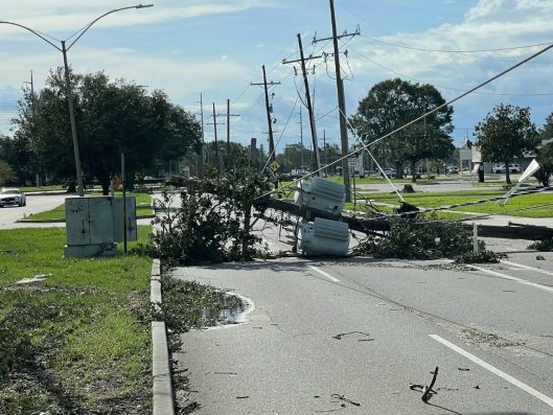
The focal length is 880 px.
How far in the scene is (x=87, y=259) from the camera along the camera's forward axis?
20.8 m

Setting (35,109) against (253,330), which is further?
(35,109)

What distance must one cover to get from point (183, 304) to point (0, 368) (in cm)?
504

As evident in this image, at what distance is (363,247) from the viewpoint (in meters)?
22.2

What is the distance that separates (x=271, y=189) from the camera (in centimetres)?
2247

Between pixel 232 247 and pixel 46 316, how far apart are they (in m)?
10.1

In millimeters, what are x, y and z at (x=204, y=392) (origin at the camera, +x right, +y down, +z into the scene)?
(-659, 1690, 8075)

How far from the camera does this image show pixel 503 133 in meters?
70.6

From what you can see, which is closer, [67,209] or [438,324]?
[438,324]

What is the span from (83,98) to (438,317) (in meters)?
58.4

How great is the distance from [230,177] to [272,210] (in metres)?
3.64

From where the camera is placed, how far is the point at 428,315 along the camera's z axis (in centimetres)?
1222

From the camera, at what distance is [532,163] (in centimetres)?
2122

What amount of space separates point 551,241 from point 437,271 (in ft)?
17.1

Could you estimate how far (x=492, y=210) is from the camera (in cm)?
3826

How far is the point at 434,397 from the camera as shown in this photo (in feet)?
25.0

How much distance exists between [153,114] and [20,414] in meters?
65.3

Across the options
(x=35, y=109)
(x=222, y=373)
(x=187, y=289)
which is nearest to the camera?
(x=222, y=373)

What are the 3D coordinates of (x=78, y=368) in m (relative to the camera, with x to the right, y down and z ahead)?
(-1.94, 1.58, 8.70)

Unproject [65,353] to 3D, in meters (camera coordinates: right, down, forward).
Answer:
(-2.23, 1.55, 9.36)

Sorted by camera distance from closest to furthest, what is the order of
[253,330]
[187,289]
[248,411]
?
[248,411], [253,330], [187,289]

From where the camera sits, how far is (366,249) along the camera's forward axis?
72.5ft

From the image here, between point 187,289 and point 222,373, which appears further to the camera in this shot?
point 187,289
